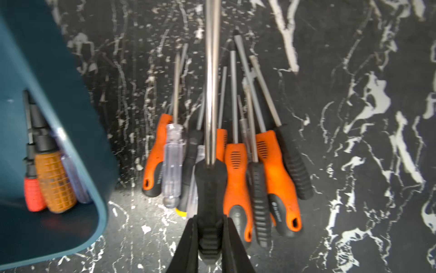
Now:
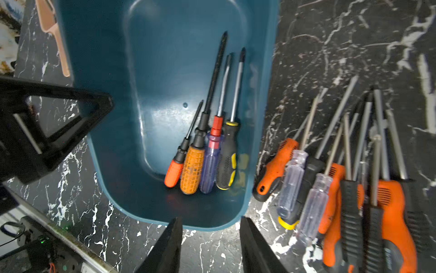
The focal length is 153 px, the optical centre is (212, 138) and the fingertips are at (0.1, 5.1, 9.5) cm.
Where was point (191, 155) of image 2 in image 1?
[37, 163]
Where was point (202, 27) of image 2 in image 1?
out of view
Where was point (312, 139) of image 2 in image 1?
[191, 108]
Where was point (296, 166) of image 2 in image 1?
[171, 143]
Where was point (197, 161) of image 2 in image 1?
[50, 169]
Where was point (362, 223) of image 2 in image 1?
[247, 184]
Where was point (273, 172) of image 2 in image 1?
[153, 158]
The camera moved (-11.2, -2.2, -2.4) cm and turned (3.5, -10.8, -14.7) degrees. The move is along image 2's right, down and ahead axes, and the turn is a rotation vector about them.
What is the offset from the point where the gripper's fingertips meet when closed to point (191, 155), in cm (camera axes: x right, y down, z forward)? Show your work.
Match in image 1: (37, 163)
Lens distortion: small
Corrected for the turn = (37, 163) rotated by (-3.5, 10.8, 14.7) degrees = (90, 133)
Parallax in x = 90 - 191 = -101 px
Pixels from centre = 90 - 212 = -122 px
Depth = (focal length * move right - pixels from centre * move ahead) / parallax = (153 * (-11.2) - (-122) * (-2.4)) / (-101) = (-1713.6 - 292.8) / (-101) = -2006.4 / (-101) = 19.9 cm
Right of the camera ≈ -2.7 cm
Down from the camera ≈ 2.0 cm
From the fingertips = (right, down, depth) - fingertips = (-2.7, 2.0, 19.9) - (0.1, 5.1, 9.5) = (-2.8, -3.1, 10.4) cm
Between the fingers? no
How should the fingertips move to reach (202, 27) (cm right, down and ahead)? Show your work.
Match in image 1: out of view, so can't triangulate
Estimated depth ≈ 18.4 cm
Right of the camera ≈ -1.1 cm
Down from the camera ≈ -12.4 cm
From the fingertips = (right, down, depth) - fingertips = (-1.1, -12.4, 18.4) - (0.1, 5.1, 9.5) = (-1.2, -17.5, 8.9) cm
Between the fingers? no
